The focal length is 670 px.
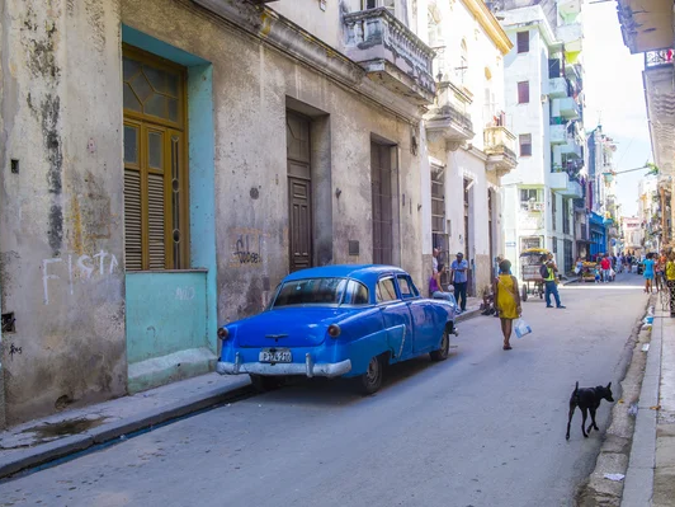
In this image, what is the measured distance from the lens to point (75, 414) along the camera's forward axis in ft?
24.0

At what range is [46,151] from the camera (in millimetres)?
7368

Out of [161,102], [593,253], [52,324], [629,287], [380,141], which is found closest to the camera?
[52,324]

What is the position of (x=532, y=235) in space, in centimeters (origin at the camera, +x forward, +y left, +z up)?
(4337, -1269, 116)

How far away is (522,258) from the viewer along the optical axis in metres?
36.0

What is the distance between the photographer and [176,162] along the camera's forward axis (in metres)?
10.3

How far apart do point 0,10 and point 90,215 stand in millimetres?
2360

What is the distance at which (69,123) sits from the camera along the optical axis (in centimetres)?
773

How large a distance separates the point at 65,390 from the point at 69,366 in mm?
266

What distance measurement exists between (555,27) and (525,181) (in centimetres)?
1528

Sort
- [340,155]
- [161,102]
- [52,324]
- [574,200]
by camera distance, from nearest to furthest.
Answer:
[52,324] → [161,102] → [340,155] → [574,200]

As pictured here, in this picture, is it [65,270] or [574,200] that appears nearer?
[65,270]

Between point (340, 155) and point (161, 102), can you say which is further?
point (340, 155)

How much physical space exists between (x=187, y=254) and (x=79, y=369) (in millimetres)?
3008

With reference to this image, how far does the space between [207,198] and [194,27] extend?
2549 millimetres

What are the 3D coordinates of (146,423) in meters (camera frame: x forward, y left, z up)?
(7.04, 2.00, -1.79)

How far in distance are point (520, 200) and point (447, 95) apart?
25.8 meters

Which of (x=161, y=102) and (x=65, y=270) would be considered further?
(x=161, y=102)

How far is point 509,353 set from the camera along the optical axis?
11.4 m

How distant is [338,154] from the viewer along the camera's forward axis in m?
14.5

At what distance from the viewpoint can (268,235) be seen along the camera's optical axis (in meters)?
11.6

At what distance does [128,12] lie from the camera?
8.75 meters

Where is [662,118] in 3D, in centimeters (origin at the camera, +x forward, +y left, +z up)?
(1795, -880, 364)
